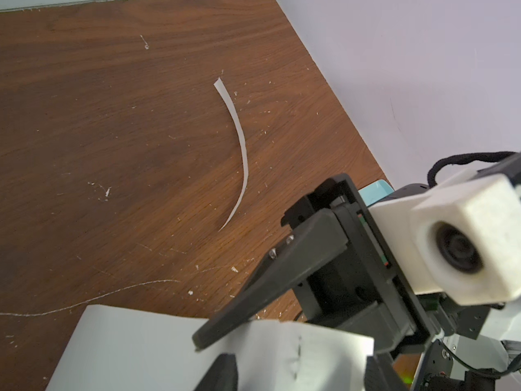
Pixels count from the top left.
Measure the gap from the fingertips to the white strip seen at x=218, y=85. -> 40.5 cm
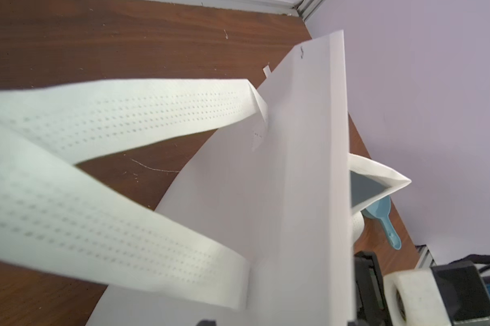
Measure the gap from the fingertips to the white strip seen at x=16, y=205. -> 8.4 cm
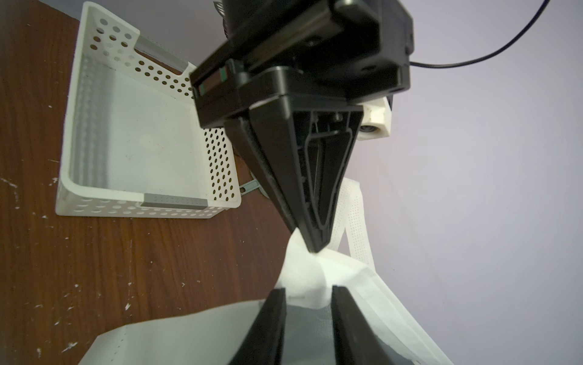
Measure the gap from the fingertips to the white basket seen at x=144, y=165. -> 39.2 cm
